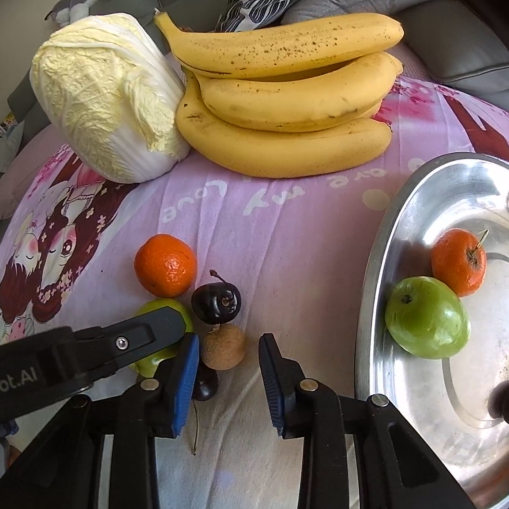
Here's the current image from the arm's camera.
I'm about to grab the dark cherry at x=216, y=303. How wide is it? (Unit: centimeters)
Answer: 2.6 centimeters
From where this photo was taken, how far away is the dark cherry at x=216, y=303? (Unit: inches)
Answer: 4.9 inches
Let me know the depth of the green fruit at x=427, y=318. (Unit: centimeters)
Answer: 7.1 centimeters
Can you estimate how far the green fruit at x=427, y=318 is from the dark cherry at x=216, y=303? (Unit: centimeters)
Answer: 10.2 centimeters
